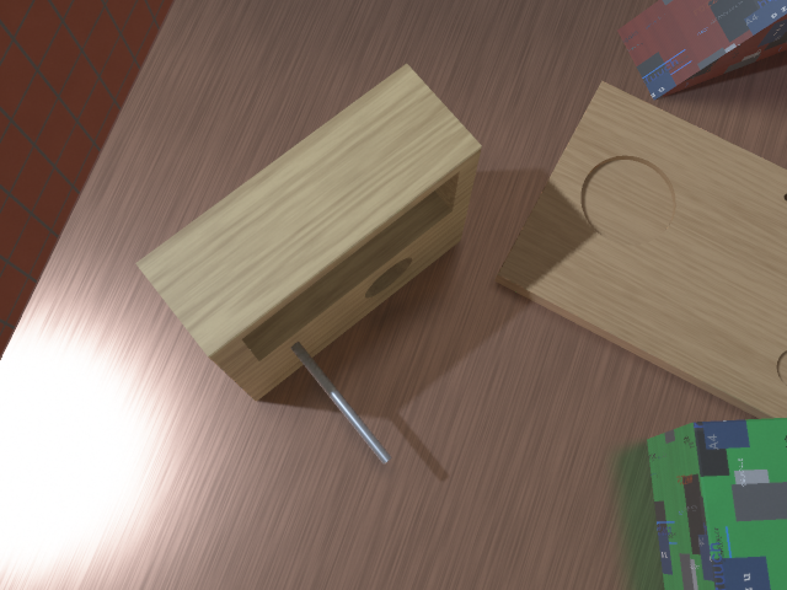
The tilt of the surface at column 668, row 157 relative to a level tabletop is 0°.
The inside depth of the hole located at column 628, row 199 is 0.5 cm.
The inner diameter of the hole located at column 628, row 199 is 4.6 cm.
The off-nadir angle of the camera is 15°.
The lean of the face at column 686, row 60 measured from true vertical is 49°.
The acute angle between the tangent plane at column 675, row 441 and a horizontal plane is 90°.
